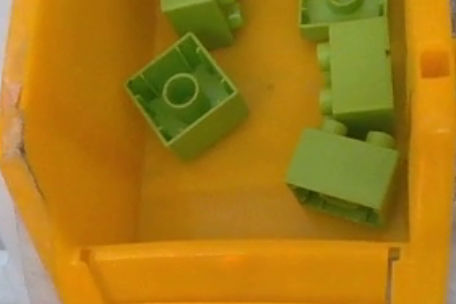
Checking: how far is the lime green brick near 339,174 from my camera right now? The depth is 19.3 centimetres.
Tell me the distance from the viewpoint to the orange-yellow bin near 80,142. The orange-yellow bin near 80,142 sits about 20.0 centimetres away.
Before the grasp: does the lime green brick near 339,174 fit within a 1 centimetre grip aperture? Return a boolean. false
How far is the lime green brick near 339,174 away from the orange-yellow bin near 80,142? About 8.2 centimetres apart.
